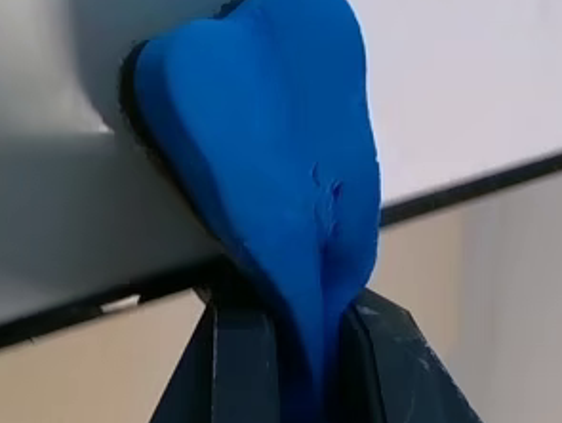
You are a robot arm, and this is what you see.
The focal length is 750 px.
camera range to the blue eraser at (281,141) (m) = 0.101
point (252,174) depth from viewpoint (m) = 0.100
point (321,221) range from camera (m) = 0.106
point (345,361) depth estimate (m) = 0.107
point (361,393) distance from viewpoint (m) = 0.096
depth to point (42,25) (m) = 0.105
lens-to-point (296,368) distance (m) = 0.110
